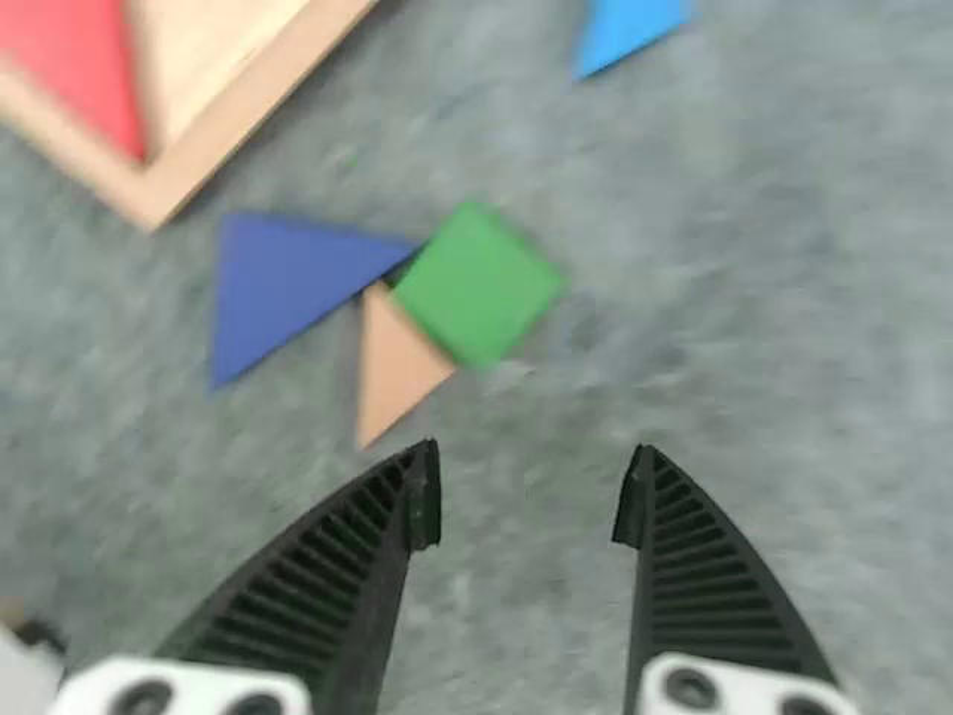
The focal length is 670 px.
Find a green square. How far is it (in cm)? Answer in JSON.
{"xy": [477, 285], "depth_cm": 18.9}
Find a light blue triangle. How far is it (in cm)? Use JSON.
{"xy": [627, 30], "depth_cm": 18.1}
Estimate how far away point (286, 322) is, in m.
0.182
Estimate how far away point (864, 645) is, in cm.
29.3
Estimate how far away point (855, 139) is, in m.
0.218
